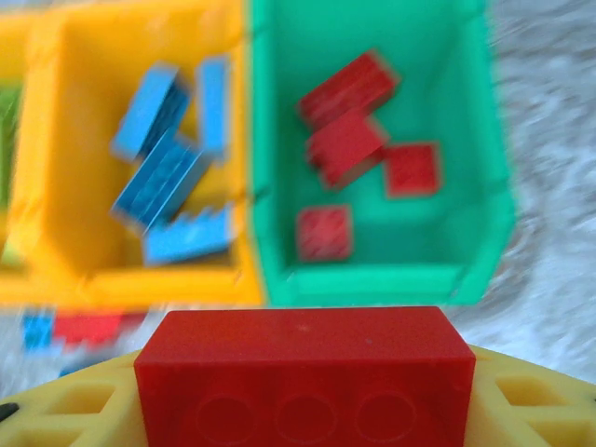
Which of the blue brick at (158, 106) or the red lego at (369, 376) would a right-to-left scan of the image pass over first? the red lego
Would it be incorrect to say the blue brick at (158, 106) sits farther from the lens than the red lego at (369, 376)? no
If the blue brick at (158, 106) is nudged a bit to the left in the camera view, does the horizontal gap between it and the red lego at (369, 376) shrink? no
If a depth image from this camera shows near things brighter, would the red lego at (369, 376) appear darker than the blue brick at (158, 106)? no
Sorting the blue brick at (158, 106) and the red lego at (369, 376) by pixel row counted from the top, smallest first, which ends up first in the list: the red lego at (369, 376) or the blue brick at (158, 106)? the blue brick
